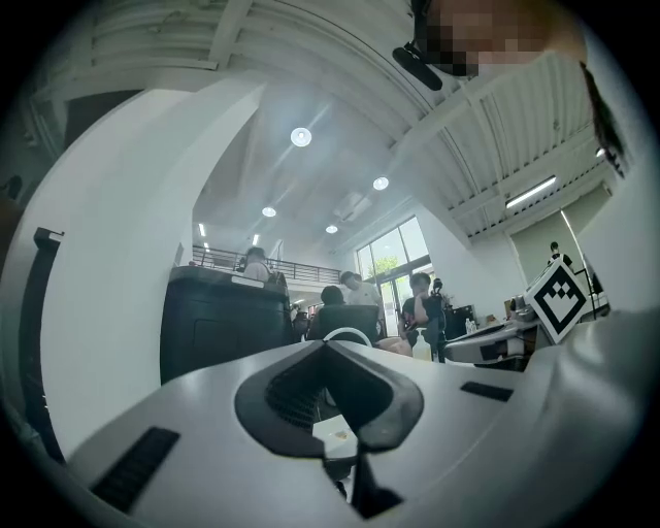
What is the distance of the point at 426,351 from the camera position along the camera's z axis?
0.63 m

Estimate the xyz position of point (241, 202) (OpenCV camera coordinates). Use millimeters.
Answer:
(-3315, -2324, 5237)

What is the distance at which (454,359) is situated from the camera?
0.16m

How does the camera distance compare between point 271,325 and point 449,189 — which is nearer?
point 271,325

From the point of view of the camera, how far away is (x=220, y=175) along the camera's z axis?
169.34 inches

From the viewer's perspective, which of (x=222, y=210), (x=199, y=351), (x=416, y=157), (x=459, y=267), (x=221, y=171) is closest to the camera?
(x=199, y=351)

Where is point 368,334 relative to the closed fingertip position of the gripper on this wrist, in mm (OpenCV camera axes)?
(294, 490, 995)

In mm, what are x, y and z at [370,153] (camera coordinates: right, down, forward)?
(429, -1141, 1375)

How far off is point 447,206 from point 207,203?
23.669ft

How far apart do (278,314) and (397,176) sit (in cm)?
189.0

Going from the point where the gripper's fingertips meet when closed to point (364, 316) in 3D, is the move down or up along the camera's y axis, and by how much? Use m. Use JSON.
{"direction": "down", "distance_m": 0.334}

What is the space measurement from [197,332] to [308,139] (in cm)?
429.7

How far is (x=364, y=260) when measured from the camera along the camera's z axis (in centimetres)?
738.6

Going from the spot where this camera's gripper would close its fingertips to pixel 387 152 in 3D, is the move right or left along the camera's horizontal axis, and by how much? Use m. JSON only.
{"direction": "right", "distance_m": 0.637}

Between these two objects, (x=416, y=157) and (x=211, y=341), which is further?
(x=416, y=157)

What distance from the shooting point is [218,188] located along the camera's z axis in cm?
457.9

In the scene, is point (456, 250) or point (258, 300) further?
point (456, 250)

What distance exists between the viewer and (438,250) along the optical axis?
14.140 ft

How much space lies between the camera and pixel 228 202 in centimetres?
504.5

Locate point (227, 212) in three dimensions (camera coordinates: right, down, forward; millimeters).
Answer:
(-3932, -1965, 5234)

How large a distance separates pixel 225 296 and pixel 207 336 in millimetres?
152

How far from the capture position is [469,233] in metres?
3.33

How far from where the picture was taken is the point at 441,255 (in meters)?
4.21

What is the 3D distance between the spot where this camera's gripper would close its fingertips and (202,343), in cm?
54.7

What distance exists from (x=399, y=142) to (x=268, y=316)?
2013 mm

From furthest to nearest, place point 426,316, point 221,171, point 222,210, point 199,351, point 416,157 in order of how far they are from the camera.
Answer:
point 222,210 > point 221,171 > point 416,157 > point 426,316 > point 199,351

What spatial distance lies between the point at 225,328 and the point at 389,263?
21.092 feet
